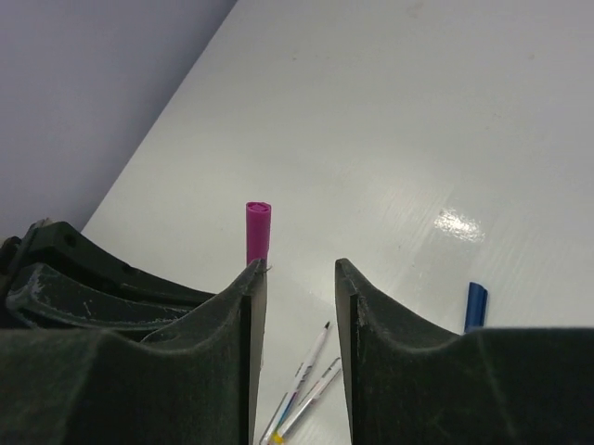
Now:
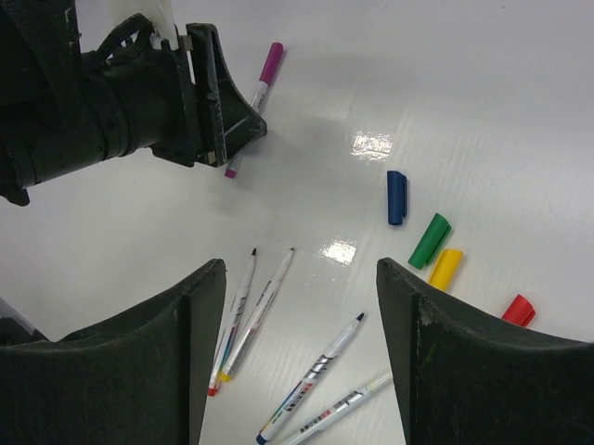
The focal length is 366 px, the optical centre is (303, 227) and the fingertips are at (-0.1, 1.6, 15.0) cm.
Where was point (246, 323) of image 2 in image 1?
[309, 391]
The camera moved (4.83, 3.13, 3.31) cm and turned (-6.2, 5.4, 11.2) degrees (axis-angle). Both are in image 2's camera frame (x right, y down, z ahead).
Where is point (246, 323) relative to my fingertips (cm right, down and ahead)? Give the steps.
Same point in image 1: (309, 391)
Lens distortion: small
With the camera's turn undone = (309, 391) rotated by (6.2, -5.4, -11.2) degrees = (302, 345)
Disparity in x = 302 - 246 = 56 px
Pixels from centre = 302 - 303 = -1 px
Depth = (focal length * move right - pixels from centre * move ahead) / disparity = (366 * 4.83 - (-1) * 3.31) / 56 = (1767.78 - (-3.31)) / 56 = 1771.09 / 56 = 31.6 cm
Right of the camera = (x - centre x) * depth / focal length = (246 - 303) * 31.6 / 366 = -4.9 cm
Down from the camera = (y - centre y) * depth / focal length = (323 - 227) * 31.6 / 366 = 8.3 cm
From the fingertips = (right, down, depth) - fingertips = (-4.9, 8.3, 31.6) - (-0.1, 1.6, 15.0) = (-4.8, 6.7, 16.6) cm
Between the fingers? no
